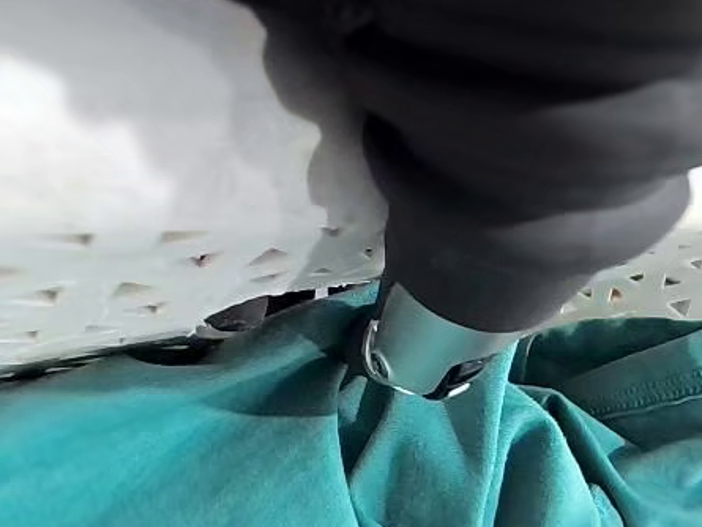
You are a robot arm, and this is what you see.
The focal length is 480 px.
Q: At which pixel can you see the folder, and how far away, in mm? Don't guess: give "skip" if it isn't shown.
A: skip
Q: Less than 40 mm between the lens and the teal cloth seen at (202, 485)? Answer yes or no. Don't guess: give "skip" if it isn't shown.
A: No.
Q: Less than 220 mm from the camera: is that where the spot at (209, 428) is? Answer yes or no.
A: Yes.
